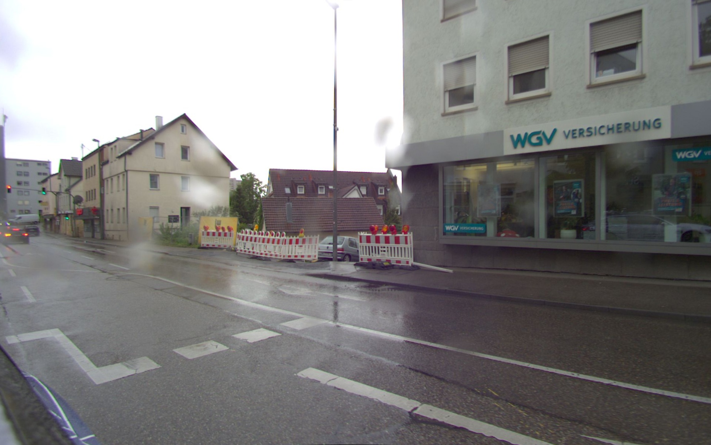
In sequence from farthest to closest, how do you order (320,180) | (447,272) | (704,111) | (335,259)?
(320,180) > (335,259) > (447,272) > (704,111)

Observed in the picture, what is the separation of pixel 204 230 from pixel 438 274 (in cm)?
1796

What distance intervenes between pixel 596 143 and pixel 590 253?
99.8 inches

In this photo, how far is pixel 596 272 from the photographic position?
884 centimetres

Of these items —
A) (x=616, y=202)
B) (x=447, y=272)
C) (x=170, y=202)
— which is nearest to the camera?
(x=616, y=202)

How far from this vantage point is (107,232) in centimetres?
3816

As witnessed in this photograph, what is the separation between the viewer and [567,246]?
29.3ft

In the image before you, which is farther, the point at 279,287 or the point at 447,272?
the point at 279,287

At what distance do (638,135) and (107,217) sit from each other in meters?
43.5

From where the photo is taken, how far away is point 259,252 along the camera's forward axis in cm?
1783

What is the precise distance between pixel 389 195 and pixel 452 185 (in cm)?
3526

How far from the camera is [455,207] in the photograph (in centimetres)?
1116

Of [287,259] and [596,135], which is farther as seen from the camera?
[287,259]

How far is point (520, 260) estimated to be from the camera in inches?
392

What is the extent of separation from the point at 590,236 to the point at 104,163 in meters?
45.4

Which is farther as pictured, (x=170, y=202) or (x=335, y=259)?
(x=170, y=202)

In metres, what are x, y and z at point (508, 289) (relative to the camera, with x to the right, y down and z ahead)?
(4.30, 1.79, 10.00)

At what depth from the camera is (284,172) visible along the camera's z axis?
5139 cm

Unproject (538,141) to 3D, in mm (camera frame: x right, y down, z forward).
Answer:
(4616, -1883, 9041)

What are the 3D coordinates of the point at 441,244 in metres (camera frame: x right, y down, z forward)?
(2.80, 0.69, 11.34)

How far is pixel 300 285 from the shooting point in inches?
622

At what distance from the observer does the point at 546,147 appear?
8938 mm

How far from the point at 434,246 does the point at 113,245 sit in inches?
1166
